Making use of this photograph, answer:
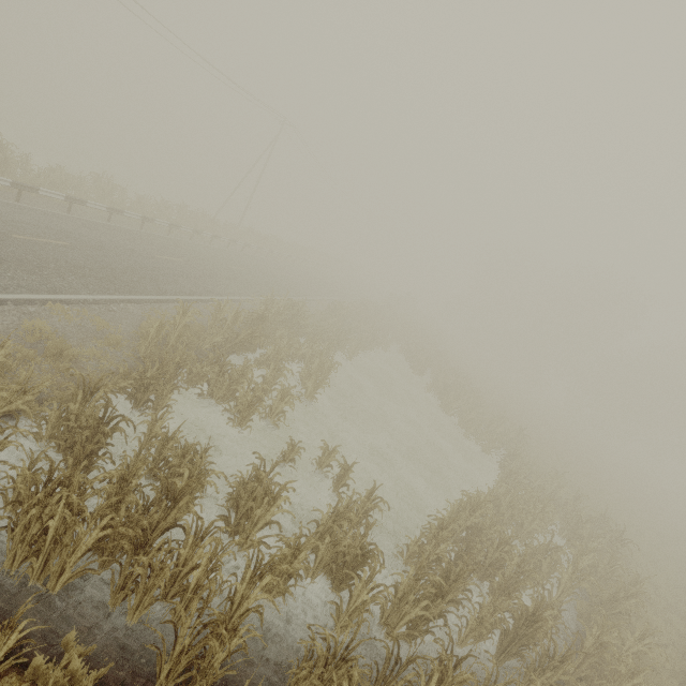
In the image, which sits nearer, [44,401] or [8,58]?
[44,401]

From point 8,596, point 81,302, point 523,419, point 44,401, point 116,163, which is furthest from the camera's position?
point 116,163

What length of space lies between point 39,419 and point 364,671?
755 centimetres

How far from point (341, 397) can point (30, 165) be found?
19.0m

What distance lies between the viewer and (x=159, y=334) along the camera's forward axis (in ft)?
31.8

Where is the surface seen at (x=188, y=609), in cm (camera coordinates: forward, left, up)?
(514, 232, -399)

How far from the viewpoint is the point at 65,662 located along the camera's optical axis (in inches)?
163

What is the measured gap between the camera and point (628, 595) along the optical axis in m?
10.3

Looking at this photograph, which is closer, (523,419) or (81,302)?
(81,302)

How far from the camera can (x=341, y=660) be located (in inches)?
183

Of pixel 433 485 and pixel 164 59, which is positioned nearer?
pixel 433 485

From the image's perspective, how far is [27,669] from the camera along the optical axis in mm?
4094

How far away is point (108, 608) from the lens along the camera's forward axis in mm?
5020

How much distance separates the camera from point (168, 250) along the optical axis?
18.9m

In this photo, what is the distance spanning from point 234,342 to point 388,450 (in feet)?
25.7

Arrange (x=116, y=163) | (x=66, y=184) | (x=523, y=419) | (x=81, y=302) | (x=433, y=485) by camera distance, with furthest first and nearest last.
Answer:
(x=116, y=163)
(x=523, y=419)
(x=66, y=184)
(x=433, y=485)
(x=81, y=302)

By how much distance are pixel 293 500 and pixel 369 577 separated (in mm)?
3502

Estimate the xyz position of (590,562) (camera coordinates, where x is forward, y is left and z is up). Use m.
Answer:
(11.26, -8.11, -7.19)
